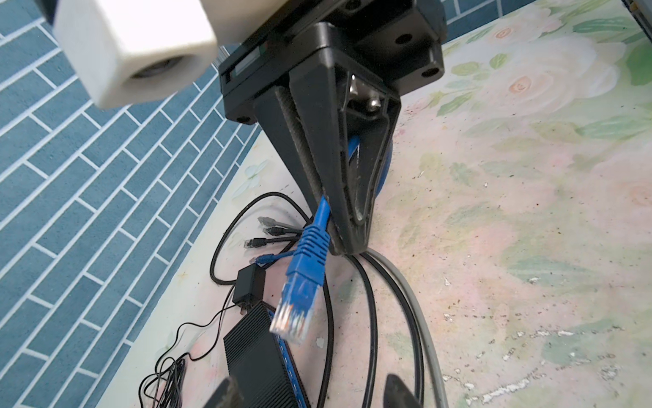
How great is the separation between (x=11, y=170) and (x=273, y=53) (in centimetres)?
54.5

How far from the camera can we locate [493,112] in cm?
38.0

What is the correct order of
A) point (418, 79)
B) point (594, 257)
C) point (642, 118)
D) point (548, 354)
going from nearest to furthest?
point (418, 79)
point (548, 354)
point (594, 257)
point (642, 118)

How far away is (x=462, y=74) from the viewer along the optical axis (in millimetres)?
473

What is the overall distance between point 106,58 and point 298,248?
0.261 feet

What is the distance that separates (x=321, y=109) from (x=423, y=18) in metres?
0.05

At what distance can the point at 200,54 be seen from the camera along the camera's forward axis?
0.256 ft

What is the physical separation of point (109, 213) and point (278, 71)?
21.79 inches

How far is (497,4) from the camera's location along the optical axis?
564 mm

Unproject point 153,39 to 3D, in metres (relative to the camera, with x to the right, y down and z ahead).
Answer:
(-0.041, -0.036, 0.066)

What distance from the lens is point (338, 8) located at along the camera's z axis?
0.11 meters

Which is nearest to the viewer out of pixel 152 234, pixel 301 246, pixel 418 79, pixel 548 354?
pixel 301 246

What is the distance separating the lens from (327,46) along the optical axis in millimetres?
111

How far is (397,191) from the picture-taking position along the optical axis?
1.242ft

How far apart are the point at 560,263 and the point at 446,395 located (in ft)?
0.43

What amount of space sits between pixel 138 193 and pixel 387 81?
1.917 feet

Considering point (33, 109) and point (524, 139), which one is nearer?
point (524, 139)

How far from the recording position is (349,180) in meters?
0.13

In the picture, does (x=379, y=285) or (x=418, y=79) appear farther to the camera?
(x=379, y=285)

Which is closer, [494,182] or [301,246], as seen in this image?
[301,246]

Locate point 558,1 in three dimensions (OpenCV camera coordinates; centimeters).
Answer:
(33.8, -27.4, 46.2)

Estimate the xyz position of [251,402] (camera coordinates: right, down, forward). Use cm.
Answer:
(-7.0, 17.3, 25.0)

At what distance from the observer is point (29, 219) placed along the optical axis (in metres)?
0.42
